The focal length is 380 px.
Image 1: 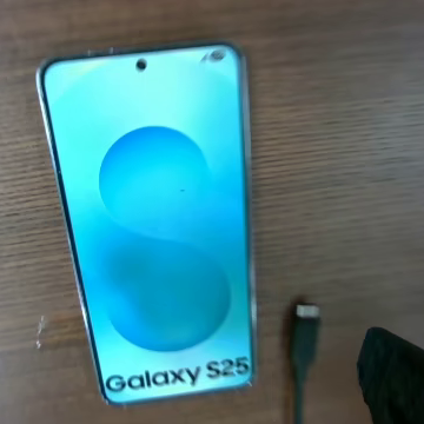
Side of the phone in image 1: left.
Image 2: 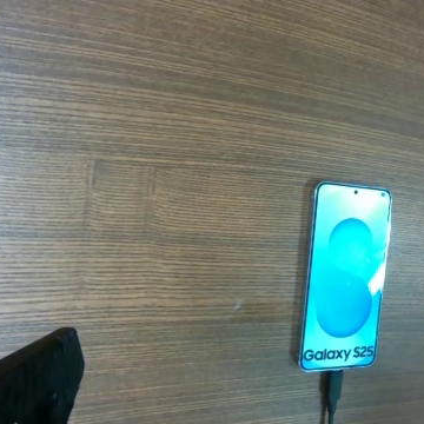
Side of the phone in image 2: right.
